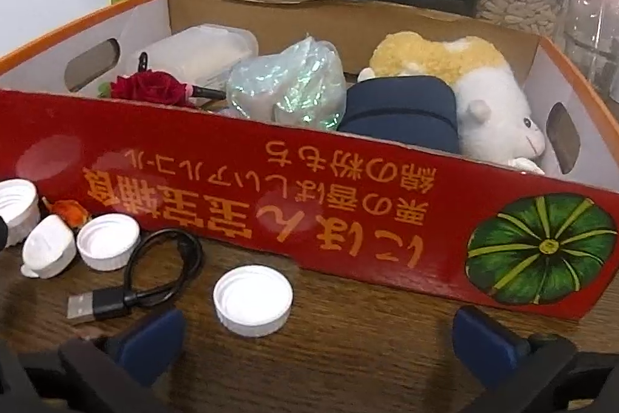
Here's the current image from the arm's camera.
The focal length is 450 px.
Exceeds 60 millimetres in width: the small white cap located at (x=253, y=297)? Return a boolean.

false

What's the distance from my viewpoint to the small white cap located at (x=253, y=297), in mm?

approx. 170 millimetres

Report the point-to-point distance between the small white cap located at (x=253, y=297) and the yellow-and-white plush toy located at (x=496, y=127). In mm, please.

approx. 168 millimetres

